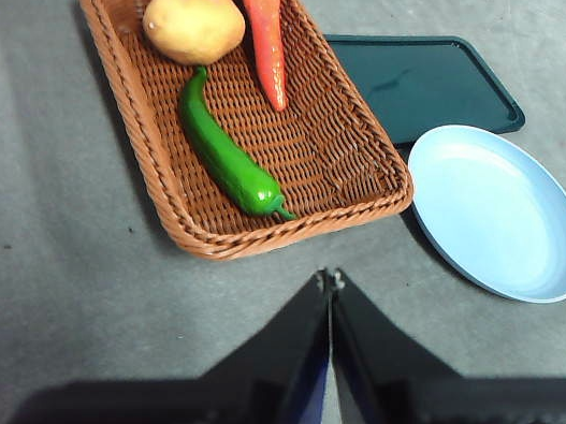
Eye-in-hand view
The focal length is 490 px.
How far should I advance the hand so its fingertips are level with the dark-green pepper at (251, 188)? No need to be exact. Don't use digits. -> Two hundred nine millimetres.
I need the approach-axis distance from the fingertips to the potato. No need to be exact. Don't use digits. -> Three hundred one millimetres.
How far should you strafe to line up with the brown wicker basket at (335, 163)? No need to be exact. Don't use digits. -> Right five millimetres.
Vertically, in the gripper's view, how far is the potato from the jaws' center line? No need to be exact. Don't use digits. -> Up fifty-six millimetres.
How far does the brown wicker basket lie from the point of view of this shot? No need to be exact. Don't use digits. -> Four hundred seventeen millimetres.
Right or left: which way to slide the gripper toward the potato? -> Left.
gripper to the dark-green pepper: go left or go right? -> Left.
